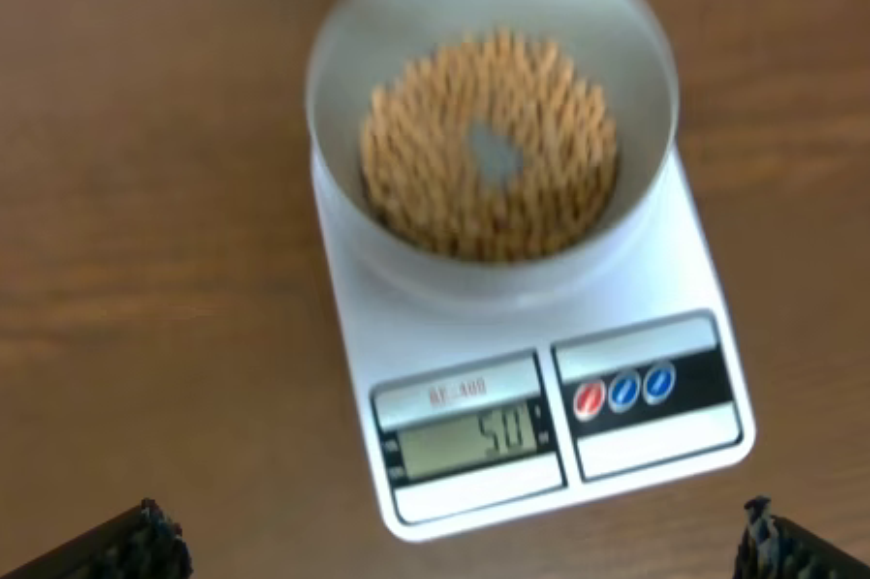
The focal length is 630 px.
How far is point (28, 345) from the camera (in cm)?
27.1
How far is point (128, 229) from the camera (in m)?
0.28
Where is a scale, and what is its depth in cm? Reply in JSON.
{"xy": [545, 370], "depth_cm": 25.0}
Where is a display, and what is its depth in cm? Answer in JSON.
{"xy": [489, 436], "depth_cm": 24.7}
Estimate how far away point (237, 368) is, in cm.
26.9
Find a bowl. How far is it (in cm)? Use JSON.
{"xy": [394, 18], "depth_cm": 22.0}
